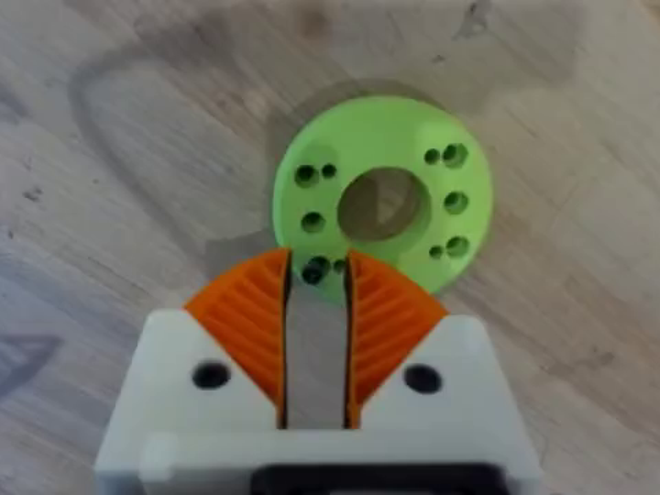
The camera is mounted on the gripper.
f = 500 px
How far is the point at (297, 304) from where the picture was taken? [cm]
22.9

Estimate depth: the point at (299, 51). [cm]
19.2

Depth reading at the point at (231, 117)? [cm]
19.8

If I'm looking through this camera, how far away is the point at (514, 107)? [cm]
20.9

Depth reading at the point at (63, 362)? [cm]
22.6

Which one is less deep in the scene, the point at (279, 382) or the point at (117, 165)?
point at (279, 382)

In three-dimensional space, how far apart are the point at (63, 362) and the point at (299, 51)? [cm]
17.3

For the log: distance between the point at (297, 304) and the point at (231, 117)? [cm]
8.7

